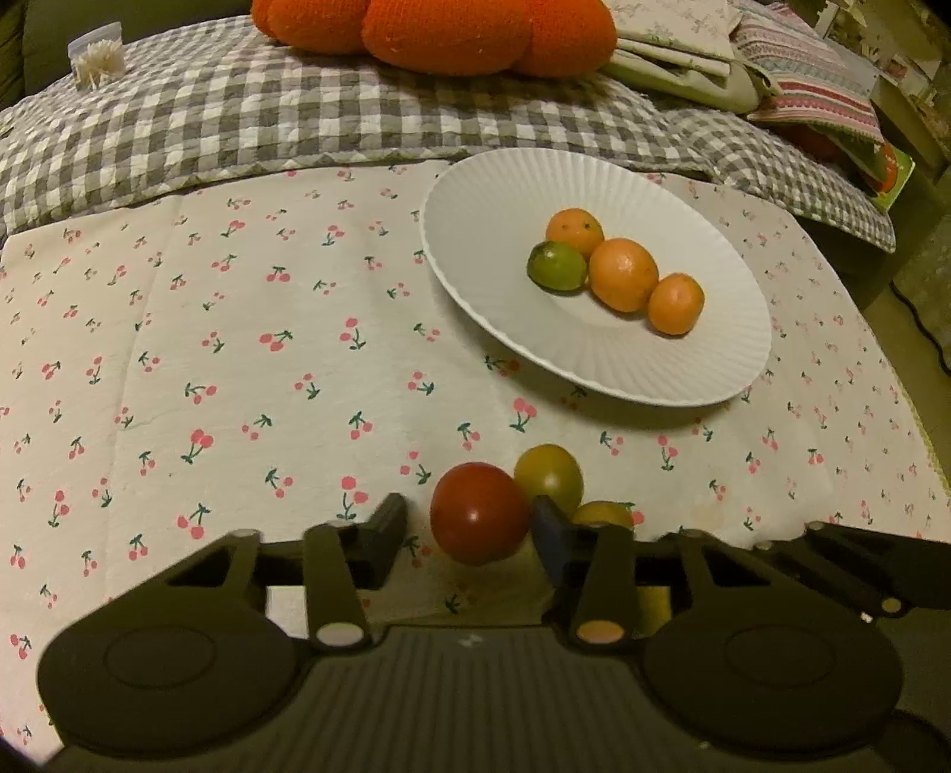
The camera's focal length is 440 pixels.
### Across, is the red tomato located at <480, 508> bigger than 8 cm? Answer yes or no.
no

### Distance between the white plate located at <490, 207> and the red tomato located at <480, 508> please
I need it in cm. A rough figure will do.
18 cm

### Would you say the red tomato located at <480, 508> or the white plate is farther from the camera?
the white plate

